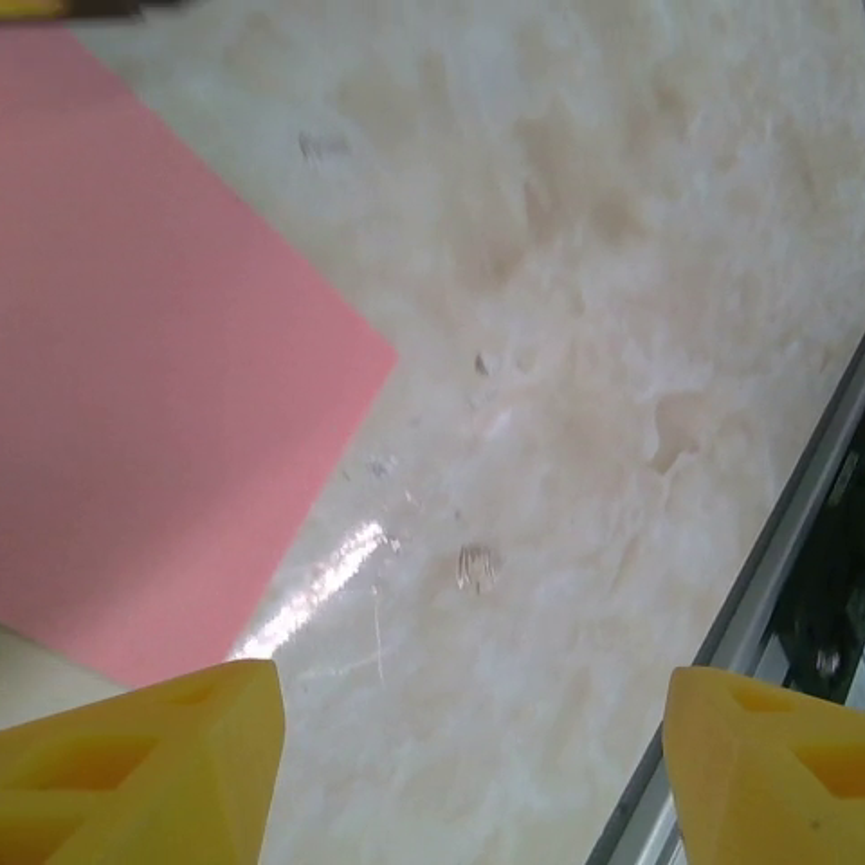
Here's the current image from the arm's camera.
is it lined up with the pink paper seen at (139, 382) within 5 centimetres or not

no

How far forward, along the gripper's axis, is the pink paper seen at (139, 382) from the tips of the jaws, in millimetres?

Roughly 61 millimetres ahead of the tips.

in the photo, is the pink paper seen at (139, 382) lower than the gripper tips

No.

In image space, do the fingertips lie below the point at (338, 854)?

No.

